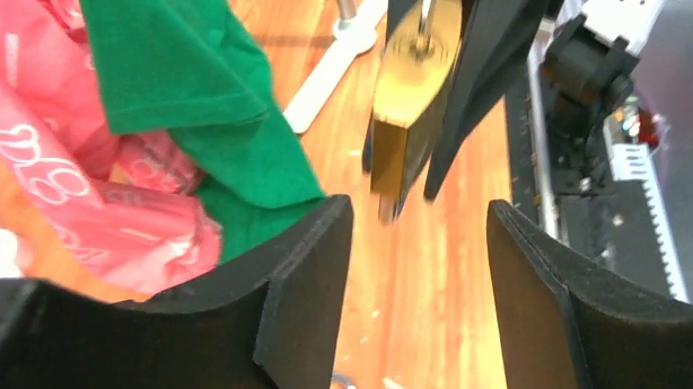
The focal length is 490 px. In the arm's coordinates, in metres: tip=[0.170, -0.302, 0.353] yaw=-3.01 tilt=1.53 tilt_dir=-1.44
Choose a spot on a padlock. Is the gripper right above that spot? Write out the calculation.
Padlock: at (412, 113)
Going straight down, the gripper lands at: (411, 205)
Error right in the picture ~ 0.003 m
Error up in the picture ~ -0.002 m
Picture right, in the arm's axes = (cos(yaw), sin(yaw)) = (cos(-3.01), sin(-3.01)) = (-0.991, -0.131)
Picture up, in the arm's axes = (-sin(yaw), cos(yaw)) = (0.131, -0.991)
Move = error right * picture right + error up * picture up = 0.003 * (-0.991, -0.131) + (-0.002) * (0.131, -0.991) = (-0.003, 0.002) m
Goal = tip + move = (0.170, -0.302) + (-0.003, 0.002) = (0.167, -0.300) m
Distance to move = sqrt((-0.003)**2 + 0.002**2) = 0.004 m
Lined up (within 0.02 m)? 0.004 < 0.02, so yes
